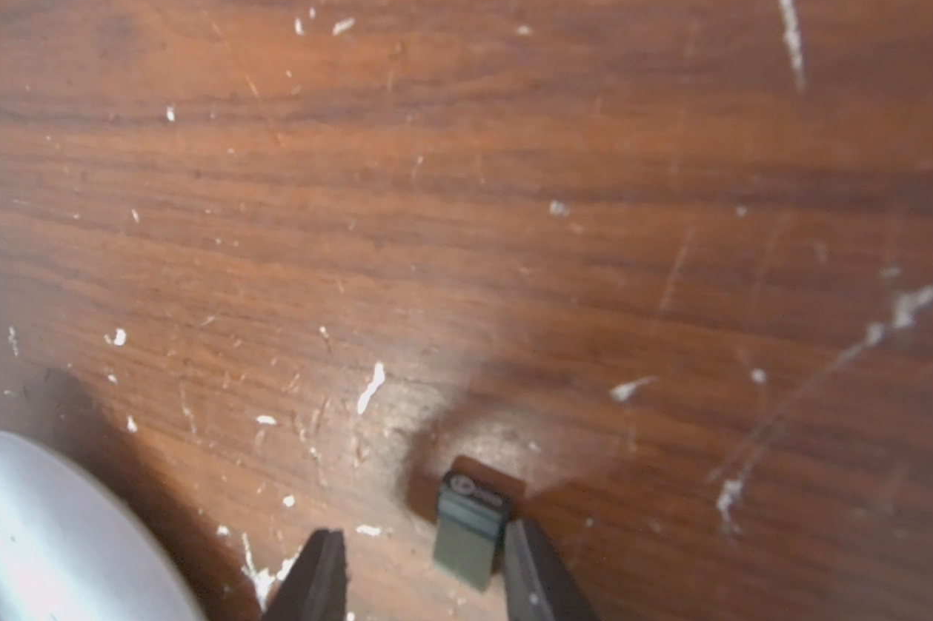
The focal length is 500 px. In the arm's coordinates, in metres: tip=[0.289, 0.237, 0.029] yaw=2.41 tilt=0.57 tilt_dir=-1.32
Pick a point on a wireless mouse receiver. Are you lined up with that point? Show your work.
Wireless mouse receiver: at (473, 526)
Where the gripper would land: (430, 524)
Error right in the image ≈ 0.009 m
Error up in the image ≈ 0.004 m
Image right, in the arm's axes = (cos(yaw), sin(yaw)) = (cos(2.41), sin(2.41)) = (-0.744, 0.668)
Image up, in the arm's axes = (-sin(yaw), cos(yaw)) = (-0.668, -0.744)
Move = error right × image right + error up × image up = 0.009 × (-0.744, 0.668) + 0.004 × (-0.668, -0.744) = (-0.009, 0.003) m
Goal = tip + move = (0.289, 0.237) + (-0.009, 0.003) = (0.280, 0.240) m
Length of the move = √((-0.009)² + 0.003²) = 0.009 m
Lined up (within 0.02 m)? 0.009 < 0.02, so yes
